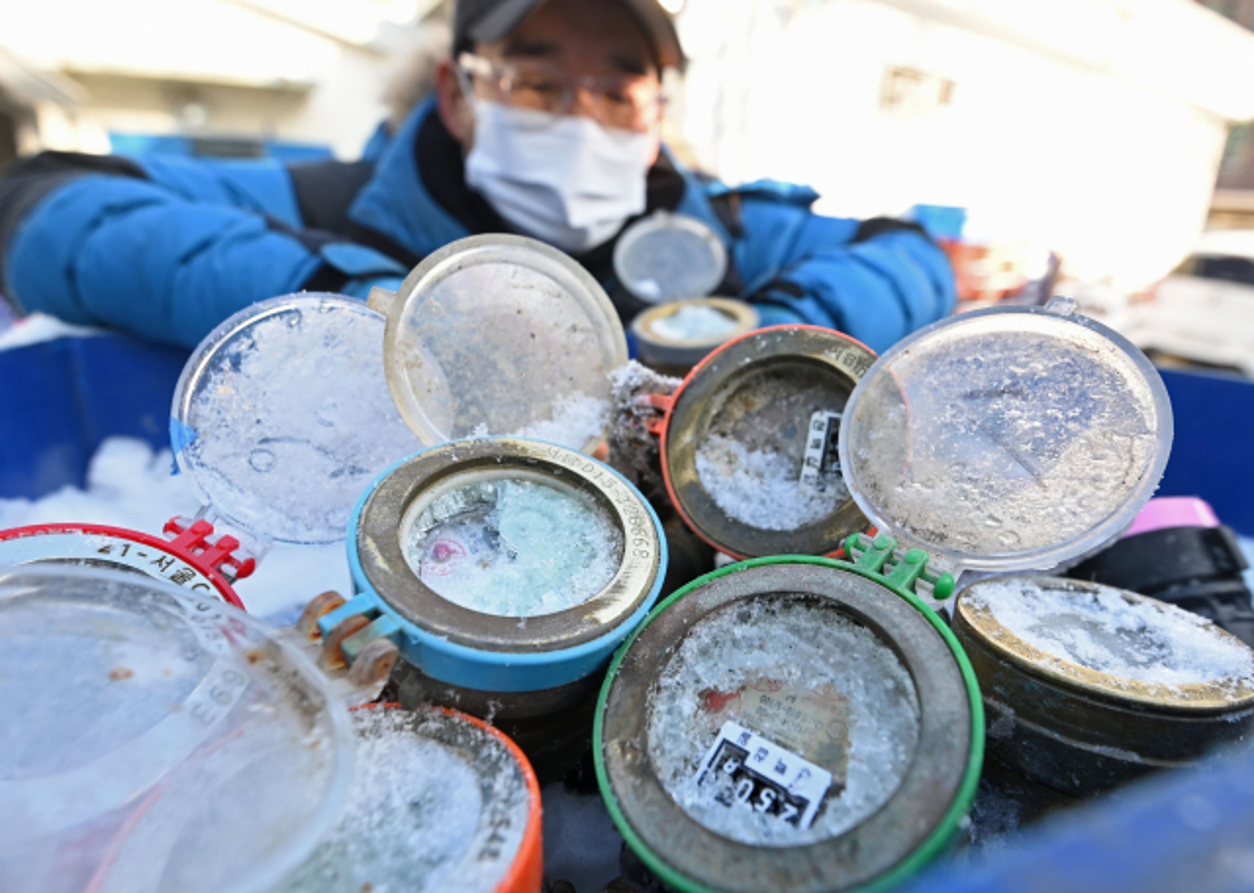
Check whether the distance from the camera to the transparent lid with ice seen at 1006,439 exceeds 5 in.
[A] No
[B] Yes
B
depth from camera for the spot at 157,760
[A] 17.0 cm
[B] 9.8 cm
A
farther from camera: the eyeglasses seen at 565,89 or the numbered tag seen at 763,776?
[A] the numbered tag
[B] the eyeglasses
B
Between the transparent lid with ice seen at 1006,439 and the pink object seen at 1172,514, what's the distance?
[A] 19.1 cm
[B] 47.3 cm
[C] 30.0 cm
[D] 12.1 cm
D
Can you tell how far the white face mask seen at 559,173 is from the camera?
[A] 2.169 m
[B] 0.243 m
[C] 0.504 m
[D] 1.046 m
C
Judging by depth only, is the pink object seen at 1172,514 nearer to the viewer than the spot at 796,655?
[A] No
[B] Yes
A
